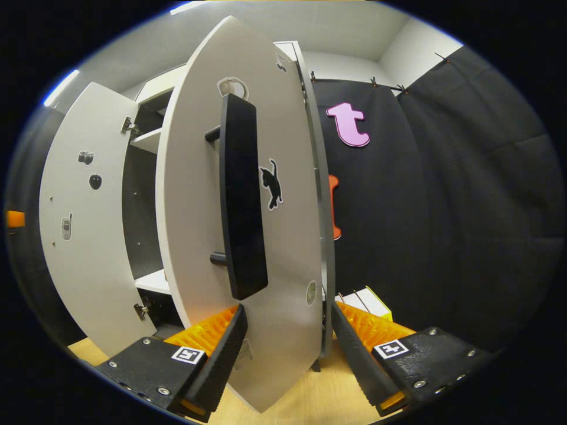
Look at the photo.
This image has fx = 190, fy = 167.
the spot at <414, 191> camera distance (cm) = 74.7
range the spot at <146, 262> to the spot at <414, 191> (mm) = 1141
